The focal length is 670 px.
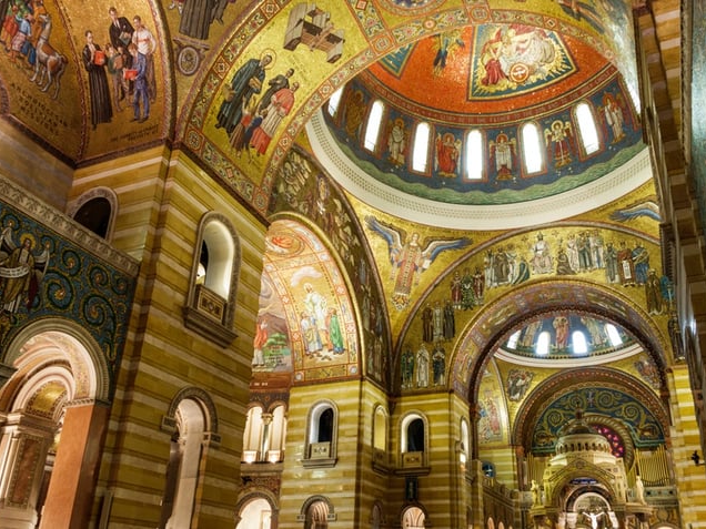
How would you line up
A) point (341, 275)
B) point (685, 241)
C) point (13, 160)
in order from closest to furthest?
point (685, 241) < point (13, 160) < point (341, 275)

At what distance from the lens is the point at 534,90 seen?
72.5ft

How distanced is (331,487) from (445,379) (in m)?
5.55

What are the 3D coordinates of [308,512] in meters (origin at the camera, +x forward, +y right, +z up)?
(20.11, -1.34, -7.47)

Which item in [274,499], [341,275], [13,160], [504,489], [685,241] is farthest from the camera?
[504,489]

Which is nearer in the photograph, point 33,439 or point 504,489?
point 33,439

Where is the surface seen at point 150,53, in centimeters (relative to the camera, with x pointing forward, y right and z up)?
(1283, -381, 399)

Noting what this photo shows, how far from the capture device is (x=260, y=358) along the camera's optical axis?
26257 millimetres

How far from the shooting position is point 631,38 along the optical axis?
37.4ft

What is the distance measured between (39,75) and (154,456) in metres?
7.38

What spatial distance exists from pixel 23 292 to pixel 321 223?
1033 cm

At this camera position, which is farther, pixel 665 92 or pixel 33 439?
pixel 33 439

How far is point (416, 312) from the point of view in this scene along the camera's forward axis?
23548 millimetres

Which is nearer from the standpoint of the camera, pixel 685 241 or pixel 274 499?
pixel 685 241

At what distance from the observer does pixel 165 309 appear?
11837 mm

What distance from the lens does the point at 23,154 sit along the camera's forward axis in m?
12.6

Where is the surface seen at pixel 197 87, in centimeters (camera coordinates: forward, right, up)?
(1300, -299, 341)

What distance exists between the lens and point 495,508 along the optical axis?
3089 cm

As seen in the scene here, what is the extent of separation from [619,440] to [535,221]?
20.0m

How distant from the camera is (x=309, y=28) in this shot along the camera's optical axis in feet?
45.4

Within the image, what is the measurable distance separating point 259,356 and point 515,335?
14.4 m

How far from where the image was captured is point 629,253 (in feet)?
70.6

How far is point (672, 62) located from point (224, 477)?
404 inches
